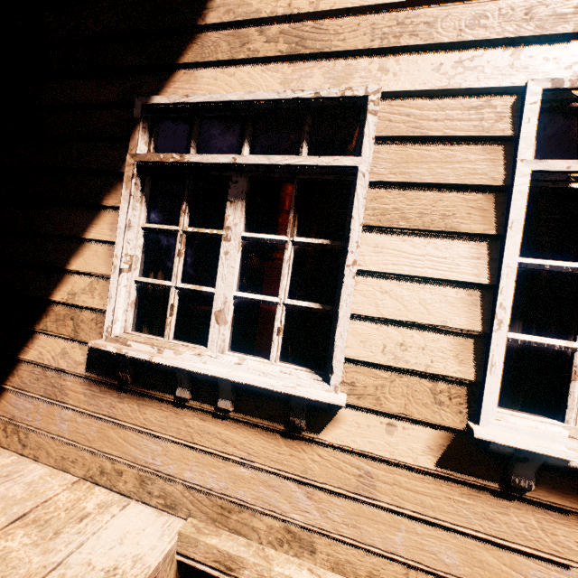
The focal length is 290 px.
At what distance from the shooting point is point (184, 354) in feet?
5.20

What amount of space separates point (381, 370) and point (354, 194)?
2.81ft

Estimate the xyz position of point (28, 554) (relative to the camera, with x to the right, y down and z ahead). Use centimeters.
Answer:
(-118, 120, 131)

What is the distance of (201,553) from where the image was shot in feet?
4.79

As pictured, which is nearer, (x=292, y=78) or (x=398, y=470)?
(x=398, y=470)

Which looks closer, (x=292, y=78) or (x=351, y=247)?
(x=351, y=247)

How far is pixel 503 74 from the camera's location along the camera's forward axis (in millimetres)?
1260

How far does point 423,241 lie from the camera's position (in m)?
1.33

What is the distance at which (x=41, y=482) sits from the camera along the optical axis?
1719mm

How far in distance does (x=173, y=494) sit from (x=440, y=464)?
142 centimetres

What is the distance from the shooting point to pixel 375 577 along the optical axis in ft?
4.40

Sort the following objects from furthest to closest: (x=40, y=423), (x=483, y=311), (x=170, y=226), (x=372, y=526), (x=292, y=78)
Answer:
(x=40, y=423) > (x=170, y=226) > (x=292, y=78) > (x=372, y=526) > (x=483, y=311)

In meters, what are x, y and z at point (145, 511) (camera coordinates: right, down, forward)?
(-0.81, 1.26, 1.63)

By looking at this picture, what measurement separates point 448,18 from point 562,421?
73.4 inches

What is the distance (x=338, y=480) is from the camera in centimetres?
139

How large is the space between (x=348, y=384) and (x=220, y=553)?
3.46 feet

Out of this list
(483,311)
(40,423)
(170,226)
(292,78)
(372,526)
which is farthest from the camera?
(40,423)

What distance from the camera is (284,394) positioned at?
4.66 feet

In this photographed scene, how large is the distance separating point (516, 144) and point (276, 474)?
6.23 ft

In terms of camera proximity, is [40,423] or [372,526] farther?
[40,423]

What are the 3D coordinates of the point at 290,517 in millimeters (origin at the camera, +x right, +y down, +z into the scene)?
(7, 1143, 1443)

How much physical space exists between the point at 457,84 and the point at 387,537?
2089 millimetres

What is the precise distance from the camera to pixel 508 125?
1.25 m
